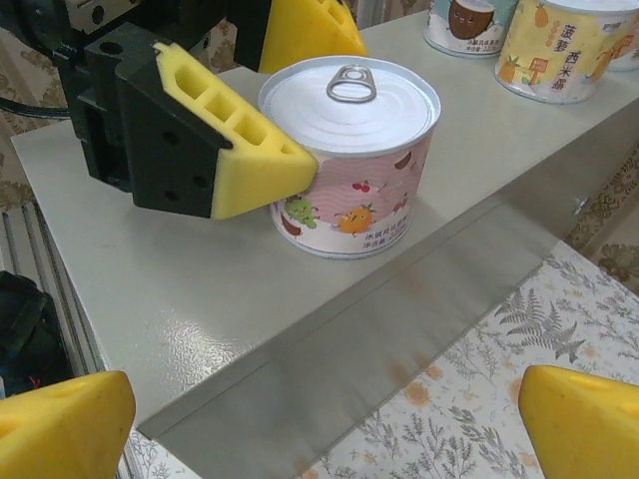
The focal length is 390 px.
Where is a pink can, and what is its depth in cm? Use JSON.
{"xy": [349, 150], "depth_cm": 14.0}
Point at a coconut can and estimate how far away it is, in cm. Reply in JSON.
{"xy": [468, 20], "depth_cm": 30.6}
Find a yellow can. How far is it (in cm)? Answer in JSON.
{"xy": [564, 51], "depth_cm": 25.7}
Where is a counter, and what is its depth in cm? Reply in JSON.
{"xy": [201, 300], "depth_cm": 16.7}
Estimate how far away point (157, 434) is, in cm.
15.0
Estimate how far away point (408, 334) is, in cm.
31.9
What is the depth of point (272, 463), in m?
0.311
